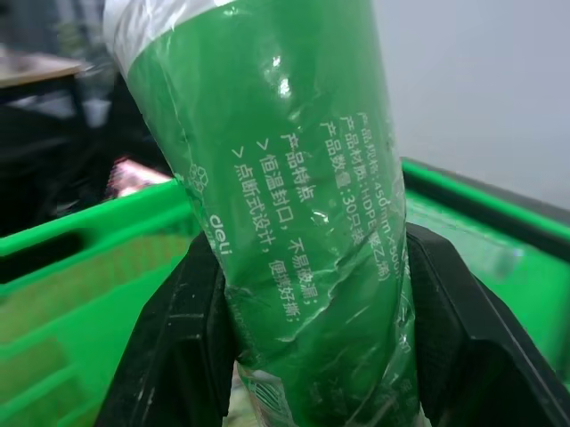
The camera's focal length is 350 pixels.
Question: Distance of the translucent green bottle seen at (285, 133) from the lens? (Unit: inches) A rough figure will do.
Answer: The depth is 2 in.

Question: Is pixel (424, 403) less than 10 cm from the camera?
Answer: Yes

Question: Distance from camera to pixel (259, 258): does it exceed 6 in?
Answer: No

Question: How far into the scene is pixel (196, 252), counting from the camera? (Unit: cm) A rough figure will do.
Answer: Approximately 7 cm.

